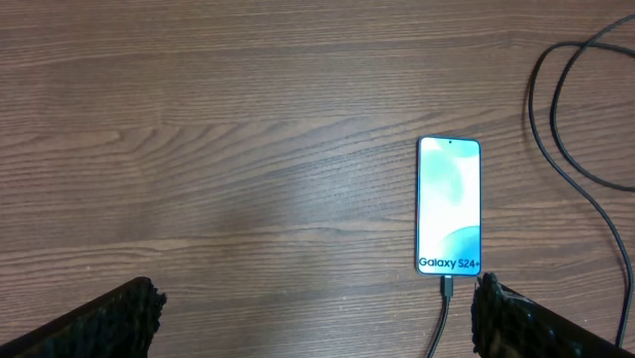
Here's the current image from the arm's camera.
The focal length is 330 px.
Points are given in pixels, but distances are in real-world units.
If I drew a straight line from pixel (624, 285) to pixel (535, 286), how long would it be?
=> 113 millimeters or so.
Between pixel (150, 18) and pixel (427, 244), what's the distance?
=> 415 millimeters
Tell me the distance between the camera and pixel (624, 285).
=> Maybe 395 millimeters.
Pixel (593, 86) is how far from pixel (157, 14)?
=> That's roughly 552 millimeters.
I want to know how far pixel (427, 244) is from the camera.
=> Close to 375 millimeters.
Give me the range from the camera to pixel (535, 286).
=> Estimated at 387 millimeters.
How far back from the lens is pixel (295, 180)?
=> 380 millimeters from the camera.
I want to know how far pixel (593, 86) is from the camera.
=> Approximately 425 millimeters.
